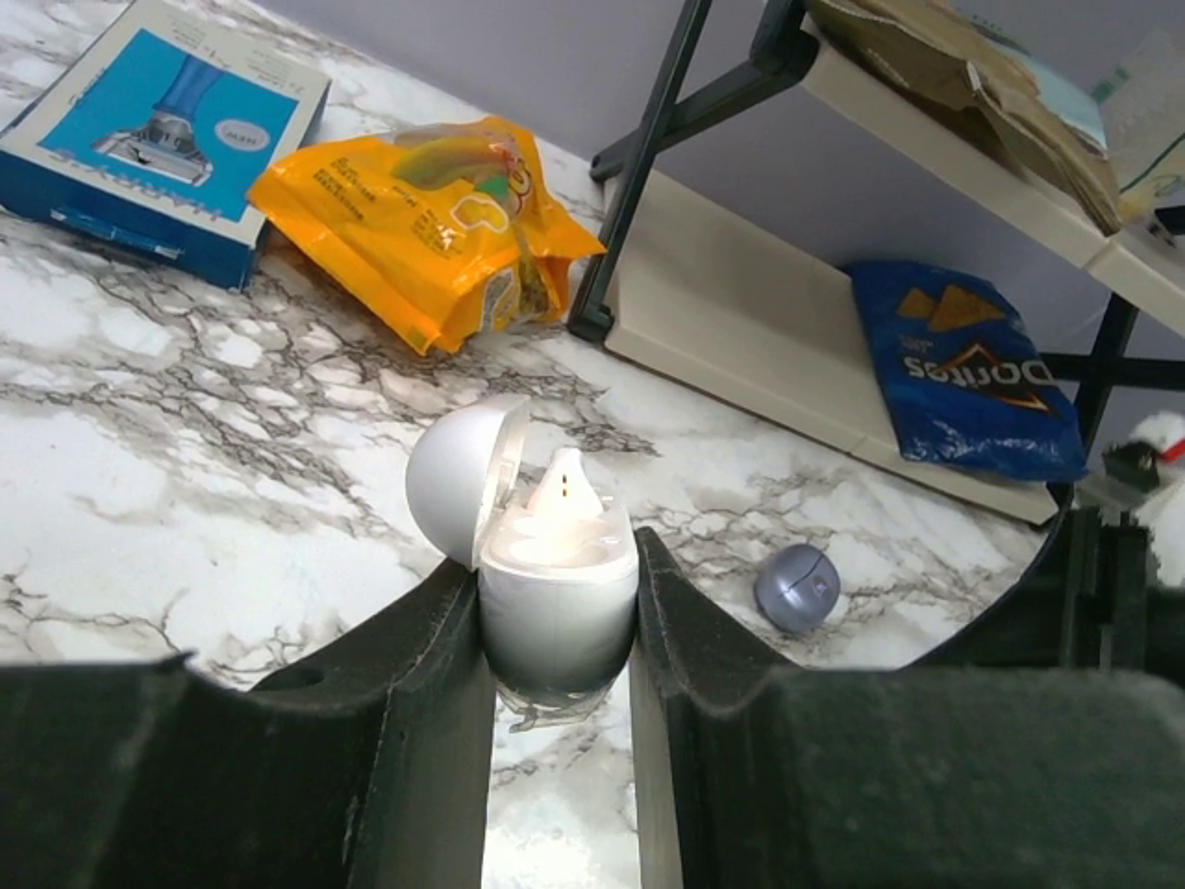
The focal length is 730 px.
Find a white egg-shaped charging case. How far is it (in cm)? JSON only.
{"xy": [552, 554], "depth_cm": 11.7}
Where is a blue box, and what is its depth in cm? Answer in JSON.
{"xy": [141, 152], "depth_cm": 36.8}
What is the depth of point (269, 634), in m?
0.295
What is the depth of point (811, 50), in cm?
35.9
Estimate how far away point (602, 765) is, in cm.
33.5
